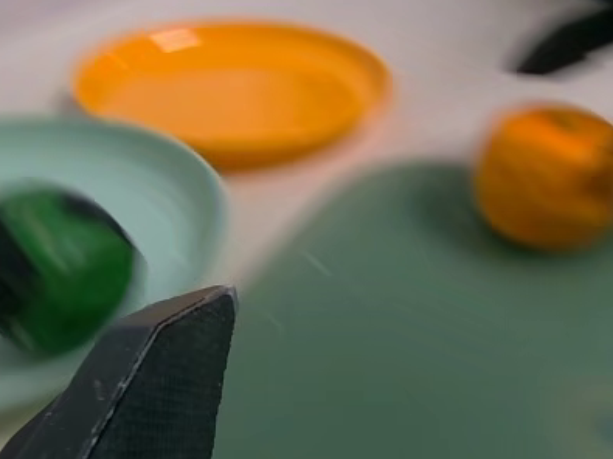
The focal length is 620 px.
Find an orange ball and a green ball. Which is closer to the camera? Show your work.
Orange ball: pixel (553, 169), depth ≈ 25.5 cm
Green ball: pixel (48, 262), depth ≈ 19.6 cm
Compare the depths: 19.6 < 25.5
Closer: green ball
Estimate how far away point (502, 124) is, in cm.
27.0
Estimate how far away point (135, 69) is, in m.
0.41
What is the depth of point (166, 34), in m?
0.44
